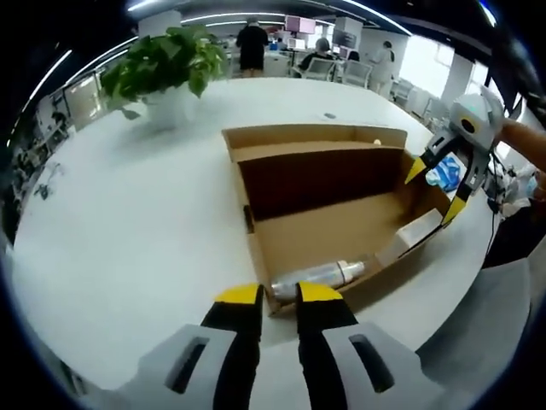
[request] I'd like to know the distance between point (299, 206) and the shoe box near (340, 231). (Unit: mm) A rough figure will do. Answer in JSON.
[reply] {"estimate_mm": 71}
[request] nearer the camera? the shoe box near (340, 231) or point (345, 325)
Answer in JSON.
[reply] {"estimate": "point (345, 325)"}
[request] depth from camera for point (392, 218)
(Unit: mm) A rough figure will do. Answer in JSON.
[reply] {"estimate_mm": 268}
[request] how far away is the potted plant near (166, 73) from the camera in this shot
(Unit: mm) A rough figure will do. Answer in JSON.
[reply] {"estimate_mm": 259}
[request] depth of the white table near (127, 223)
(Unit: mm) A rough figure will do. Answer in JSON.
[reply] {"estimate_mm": 220}
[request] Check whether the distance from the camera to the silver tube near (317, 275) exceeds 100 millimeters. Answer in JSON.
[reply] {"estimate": true}
